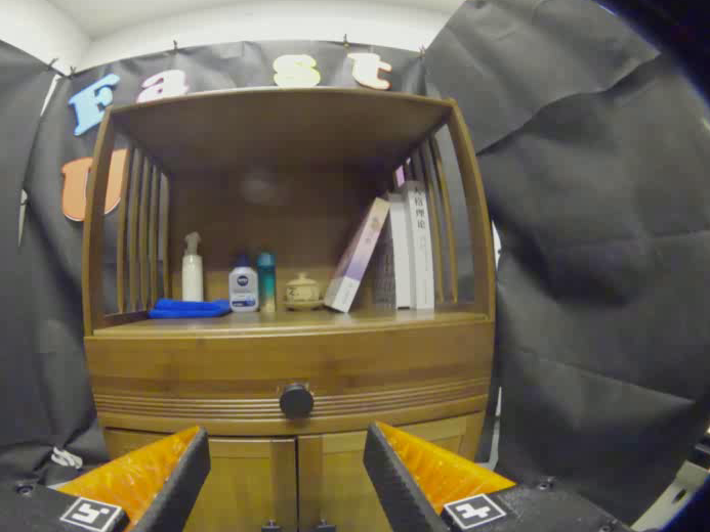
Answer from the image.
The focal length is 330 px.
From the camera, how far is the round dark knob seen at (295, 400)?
329mm

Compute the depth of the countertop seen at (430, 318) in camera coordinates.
441mm

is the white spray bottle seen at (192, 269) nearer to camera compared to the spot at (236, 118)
no

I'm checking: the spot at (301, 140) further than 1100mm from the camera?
no

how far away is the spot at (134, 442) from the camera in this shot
290mm

